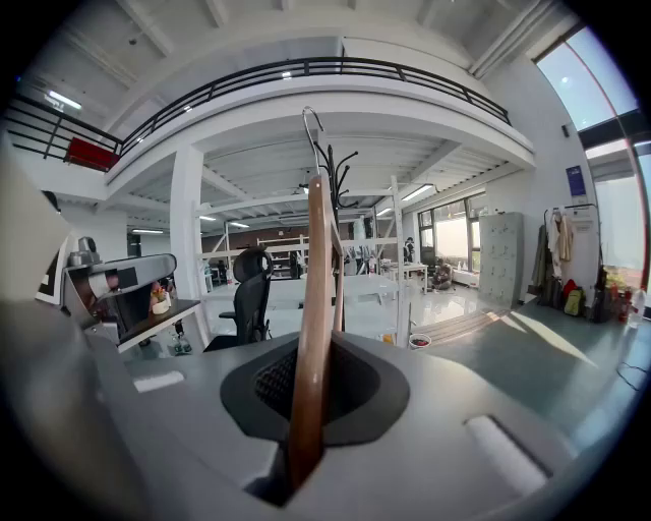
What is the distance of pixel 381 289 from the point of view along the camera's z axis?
1.209m

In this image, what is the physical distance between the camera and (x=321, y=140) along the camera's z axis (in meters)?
1.542

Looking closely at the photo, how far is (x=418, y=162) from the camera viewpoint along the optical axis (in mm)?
2254

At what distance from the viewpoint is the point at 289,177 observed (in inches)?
106.79

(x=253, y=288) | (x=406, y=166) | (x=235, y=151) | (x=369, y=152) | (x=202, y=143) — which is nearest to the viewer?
(x=253, y=288)

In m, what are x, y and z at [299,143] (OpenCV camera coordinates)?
(-0.342, -1.492, 1.777)

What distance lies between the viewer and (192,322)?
97.1 cm

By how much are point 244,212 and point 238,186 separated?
6.204 ft

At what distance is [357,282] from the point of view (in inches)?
58.95

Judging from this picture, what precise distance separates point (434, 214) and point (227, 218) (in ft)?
17.329

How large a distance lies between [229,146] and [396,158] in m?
2.530

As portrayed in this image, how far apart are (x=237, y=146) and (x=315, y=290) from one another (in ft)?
7.850

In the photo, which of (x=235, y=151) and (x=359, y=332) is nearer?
(x=359, y=332)

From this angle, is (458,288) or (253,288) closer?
(253,288)

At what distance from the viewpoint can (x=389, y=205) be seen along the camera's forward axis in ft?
13.201

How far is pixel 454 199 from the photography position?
3.306 m

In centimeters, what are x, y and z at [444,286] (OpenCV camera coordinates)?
(316.8, 82.6, 345.6)
